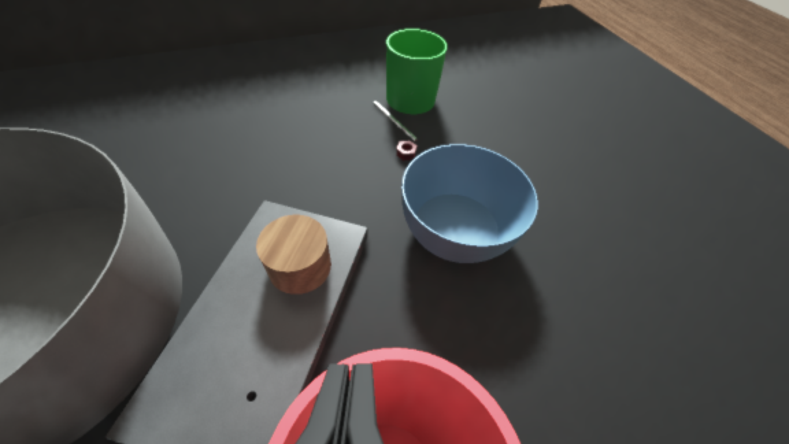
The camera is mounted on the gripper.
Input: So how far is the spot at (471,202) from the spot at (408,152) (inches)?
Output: 3
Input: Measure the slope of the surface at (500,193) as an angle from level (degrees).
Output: 67
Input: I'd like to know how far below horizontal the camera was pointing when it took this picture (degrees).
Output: 52
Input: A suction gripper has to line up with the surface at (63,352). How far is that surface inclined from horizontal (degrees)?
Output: 89
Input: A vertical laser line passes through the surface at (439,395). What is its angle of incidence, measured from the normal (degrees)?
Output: 85
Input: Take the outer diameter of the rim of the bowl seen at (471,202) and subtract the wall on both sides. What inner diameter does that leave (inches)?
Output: 4
